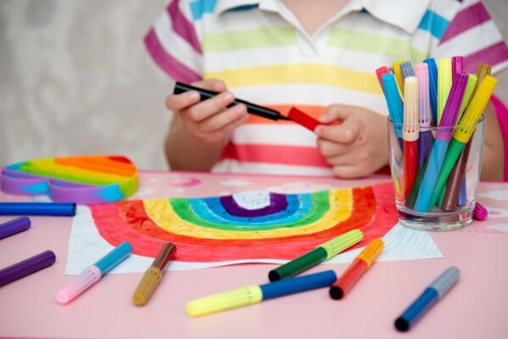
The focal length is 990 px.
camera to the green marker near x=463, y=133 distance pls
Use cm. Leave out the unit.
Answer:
83.9
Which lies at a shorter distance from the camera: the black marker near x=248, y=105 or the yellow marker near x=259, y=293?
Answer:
yellow marker
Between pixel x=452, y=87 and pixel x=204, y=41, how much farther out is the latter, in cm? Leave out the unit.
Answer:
45.4
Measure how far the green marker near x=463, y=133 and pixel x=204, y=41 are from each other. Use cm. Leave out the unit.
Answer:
51.6
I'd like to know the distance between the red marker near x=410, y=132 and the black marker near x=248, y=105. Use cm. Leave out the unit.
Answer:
26.0
